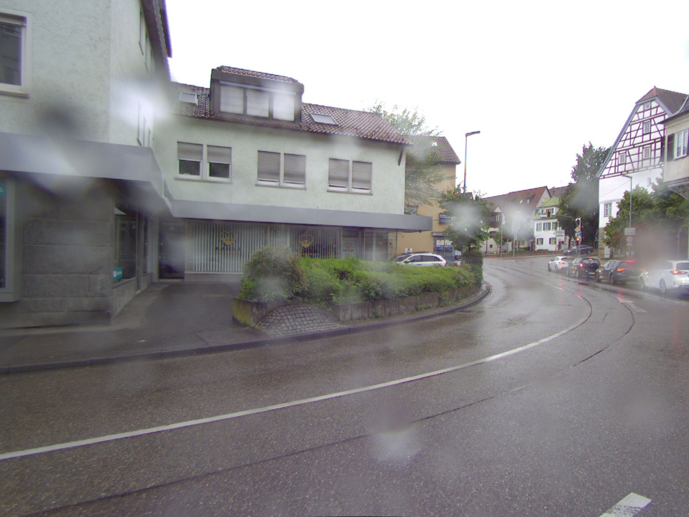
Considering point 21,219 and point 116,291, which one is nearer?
point 21,219

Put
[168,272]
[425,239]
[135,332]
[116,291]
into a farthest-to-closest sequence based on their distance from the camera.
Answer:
[425,239], [168,272], [116,291], [135,332]

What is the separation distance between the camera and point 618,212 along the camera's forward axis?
41.7 metres

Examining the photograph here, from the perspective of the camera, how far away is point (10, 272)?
27.5 feet

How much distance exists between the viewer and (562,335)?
8.40m

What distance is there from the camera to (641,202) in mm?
40606

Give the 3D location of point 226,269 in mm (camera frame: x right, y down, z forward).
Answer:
(-5070, 463, 18587)

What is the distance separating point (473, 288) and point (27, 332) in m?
14.9

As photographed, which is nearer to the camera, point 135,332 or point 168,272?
point 135,332

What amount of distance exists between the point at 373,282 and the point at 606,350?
19.1 feet

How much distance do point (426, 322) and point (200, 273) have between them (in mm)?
10093

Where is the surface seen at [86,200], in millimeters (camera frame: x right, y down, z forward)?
(-5257, -1137, 8924)

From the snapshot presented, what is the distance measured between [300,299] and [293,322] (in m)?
0.89

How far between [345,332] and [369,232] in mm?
14726

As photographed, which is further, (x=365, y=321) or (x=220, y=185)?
(x=220, y=185)

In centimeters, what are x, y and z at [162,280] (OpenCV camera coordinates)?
(-725, 84, 1732)

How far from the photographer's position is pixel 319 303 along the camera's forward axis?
1041 centimetres

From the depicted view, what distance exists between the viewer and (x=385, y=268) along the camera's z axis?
14348 mm

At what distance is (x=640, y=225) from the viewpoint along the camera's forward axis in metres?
40.1

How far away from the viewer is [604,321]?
10030mm

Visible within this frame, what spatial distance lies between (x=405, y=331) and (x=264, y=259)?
4.84m

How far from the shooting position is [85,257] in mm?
8923

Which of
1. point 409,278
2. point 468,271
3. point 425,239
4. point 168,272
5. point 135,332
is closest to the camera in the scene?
point 135,332
